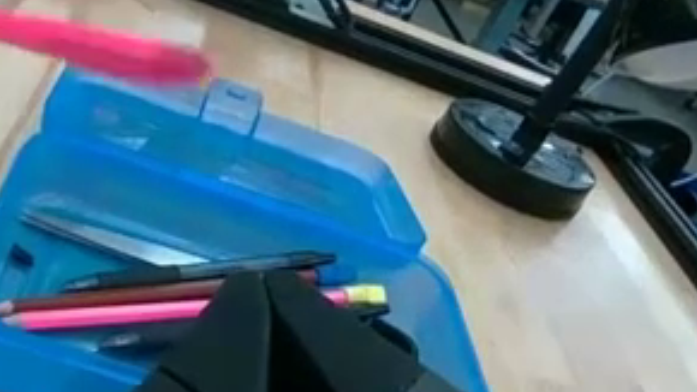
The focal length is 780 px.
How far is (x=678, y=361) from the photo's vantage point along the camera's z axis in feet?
1.720

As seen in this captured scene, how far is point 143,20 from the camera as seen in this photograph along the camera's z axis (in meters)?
0.590

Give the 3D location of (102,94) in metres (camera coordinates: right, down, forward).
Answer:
(-0.146, -0.060, 0.442)

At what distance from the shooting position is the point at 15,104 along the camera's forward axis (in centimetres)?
41.3

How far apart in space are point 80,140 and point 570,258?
1.181ft

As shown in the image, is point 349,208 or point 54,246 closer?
point 54,246

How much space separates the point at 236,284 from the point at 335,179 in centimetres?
40.1

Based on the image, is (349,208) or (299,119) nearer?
(349,208)

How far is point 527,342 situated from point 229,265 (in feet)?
0.611

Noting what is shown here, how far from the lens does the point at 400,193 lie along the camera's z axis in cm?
49.6

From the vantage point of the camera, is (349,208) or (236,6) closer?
(349,208)

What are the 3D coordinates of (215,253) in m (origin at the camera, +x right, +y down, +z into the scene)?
(-0.067, 0.029, 0.382)

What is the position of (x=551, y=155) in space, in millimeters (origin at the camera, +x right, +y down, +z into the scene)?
(152, -33, 652)

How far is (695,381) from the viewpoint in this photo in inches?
20.21

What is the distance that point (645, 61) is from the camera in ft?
1.545

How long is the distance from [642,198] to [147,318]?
0.524 metres

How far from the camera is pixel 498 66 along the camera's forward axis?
2.743 feet

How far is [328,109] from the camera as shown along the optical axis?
0.604 meters

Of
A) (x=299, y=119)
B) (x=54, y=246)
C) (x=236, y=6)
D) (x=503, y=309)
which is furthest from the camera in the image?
(x=236, y=6)

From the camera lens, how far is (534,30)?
9.752 ft

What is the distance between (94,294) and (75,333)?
0.065 feet

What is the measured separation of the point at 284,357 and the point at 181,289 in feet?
0.847

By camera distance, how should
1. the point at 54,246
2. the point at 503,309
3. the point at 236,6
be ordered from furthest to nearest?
the point at 236,6
the point at 503,309
the point at 54,246
